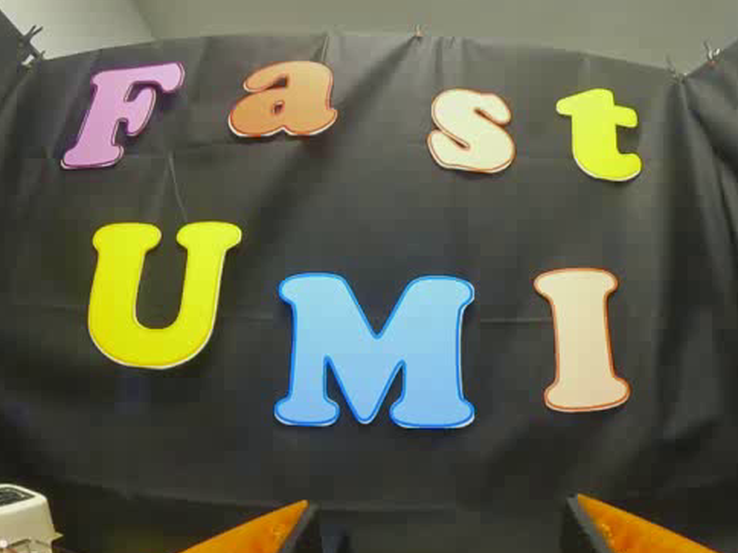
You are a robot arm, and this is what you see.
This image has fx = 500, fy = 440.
Between pixel x=253, y=15 and pixel x=35, y=387, what's closest to the camera?
A. pixel x=253, y=15
B. pixel x=35, y=387
B
If I'm looking through this camera, how far away is pixel x=613, y=15?
A. 3.704 m
B. 1.597 m
C. 2.432 m
B
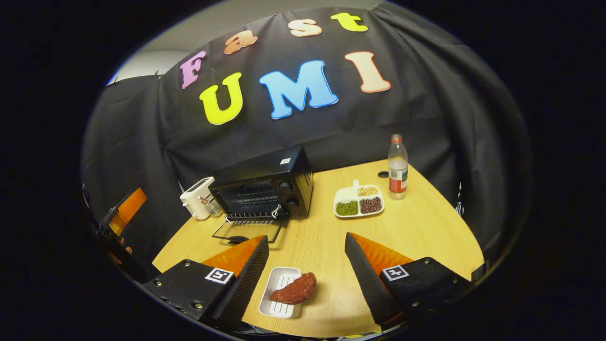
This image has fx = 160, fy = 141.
Between pixel x=222, y=183 and pixel x=178, y=181, what's closest to the camera?
A. pixel x=178, y=181
B. pixel x=222, y=183
B
If I'm looking through this camera, how far away is pixel x=254, y=228?
A. 0.984 m
B. 0.471 m
C. 2.055 m
B
